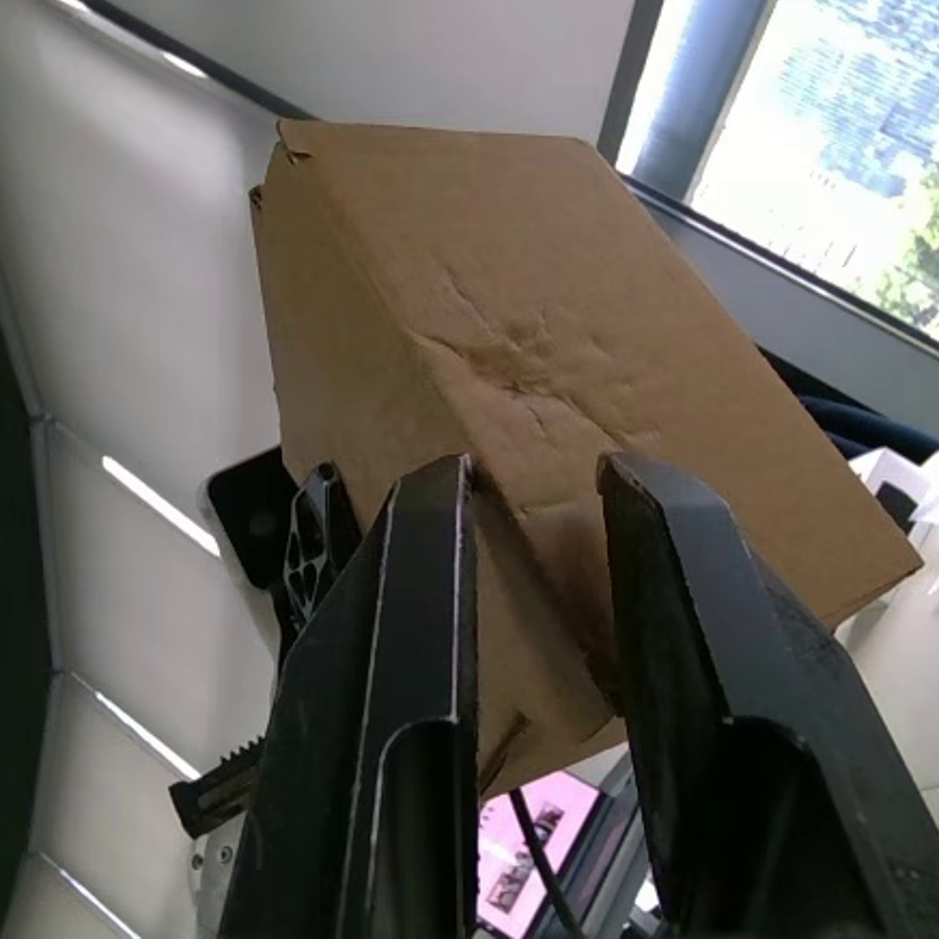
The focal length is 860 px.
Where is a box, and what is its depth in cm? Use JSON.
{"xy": [535, 313], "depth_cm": 12.8}
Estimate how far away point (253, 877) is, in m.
0.056
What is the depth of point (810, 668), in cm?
6.5
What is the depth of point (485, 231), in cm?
13.6
